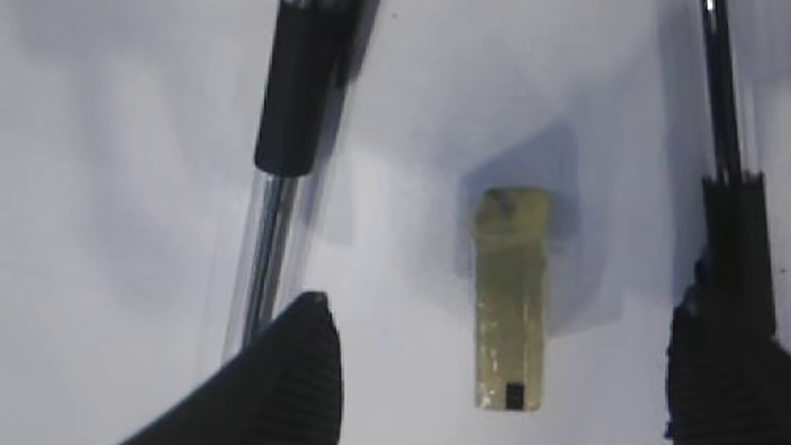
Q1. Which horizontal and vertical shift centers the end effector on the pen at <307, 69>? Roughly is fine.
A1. left by 3 centimetres; up by 3 centimetres

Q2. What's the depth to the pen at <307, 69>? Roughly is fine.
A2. 13 centimetres

